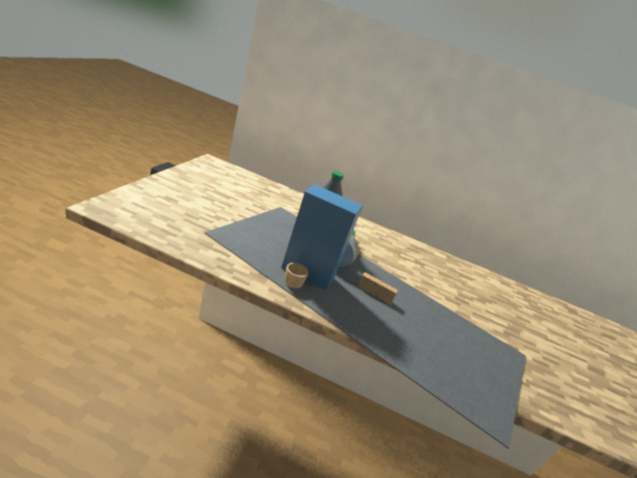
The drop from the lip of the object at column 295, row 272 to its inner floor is 3 cm.
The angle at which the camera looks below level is 29°.
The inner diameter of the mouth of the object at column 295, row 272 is 4 cm.
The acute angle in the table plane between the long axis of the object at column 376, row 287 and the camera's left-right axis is 27°.
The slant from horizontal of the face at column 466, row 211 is 90°.
